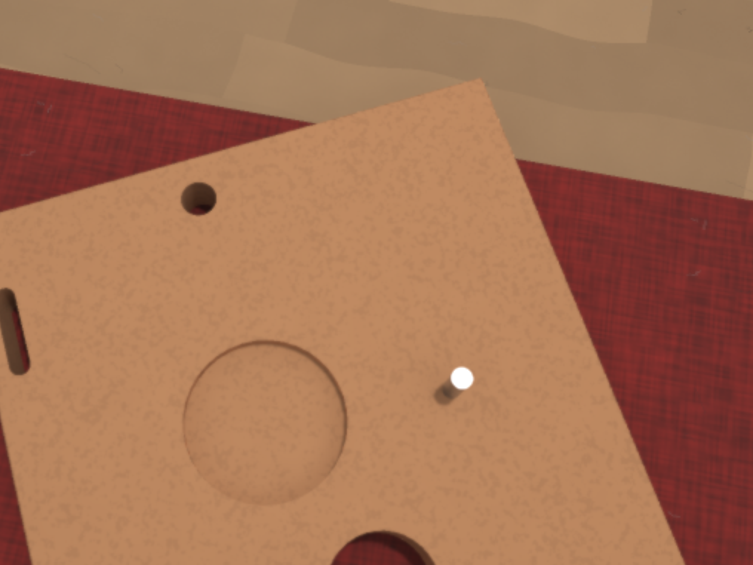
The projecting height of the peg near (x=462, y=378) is 0.6 inches.
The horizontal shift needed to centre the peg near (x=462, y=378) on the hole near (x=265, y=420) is 2.0 inches.
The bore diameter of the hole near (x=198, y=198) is 0.4 inches.
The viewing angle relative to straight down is 18°.
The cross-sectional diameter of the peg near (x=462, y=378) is 0.2 inches.
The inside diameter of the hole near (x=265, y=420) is 1.8 inches.
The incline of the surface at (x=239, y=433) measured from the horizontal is 0°.
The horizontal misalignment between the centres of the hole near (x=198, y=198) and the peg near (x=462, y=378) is 3.6 inches.
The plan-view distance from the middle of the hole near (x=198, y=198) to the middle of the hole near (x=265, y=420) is 2.7 inches.
